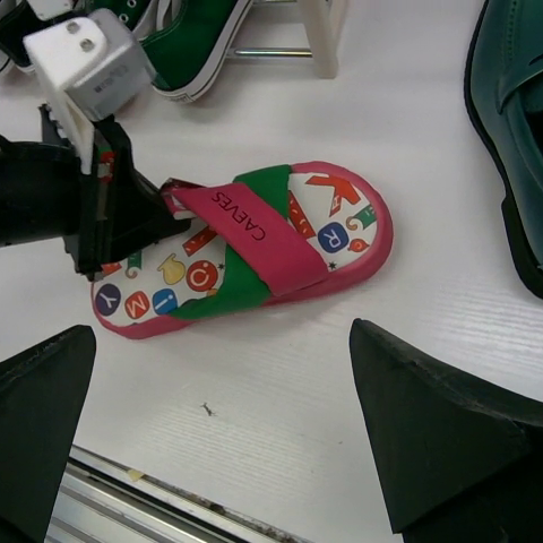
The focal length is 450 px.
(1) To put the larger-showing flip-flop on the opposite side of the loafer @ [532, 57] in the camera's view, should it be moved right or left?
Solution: Right
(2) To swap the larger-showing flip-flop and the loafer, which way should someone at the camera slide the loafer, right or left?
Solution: Left
